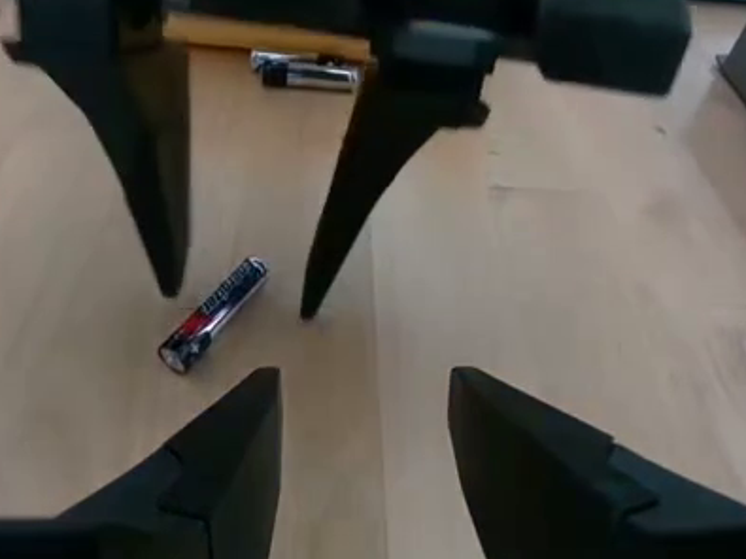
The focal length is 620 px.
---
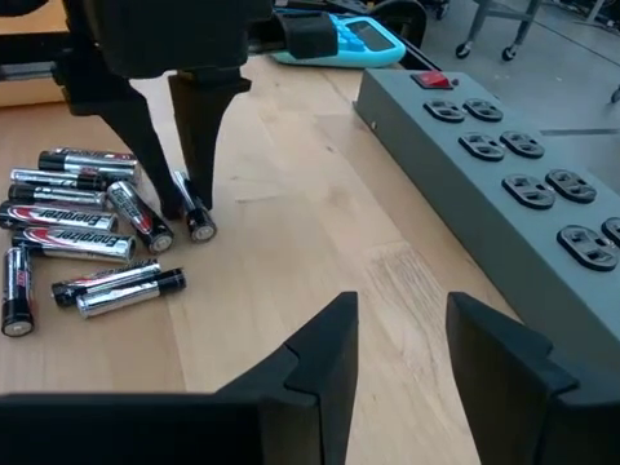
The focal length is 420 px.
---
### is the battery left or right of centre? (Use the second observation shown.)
Left

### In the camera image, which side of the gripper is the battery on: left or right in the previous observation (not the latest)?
Left

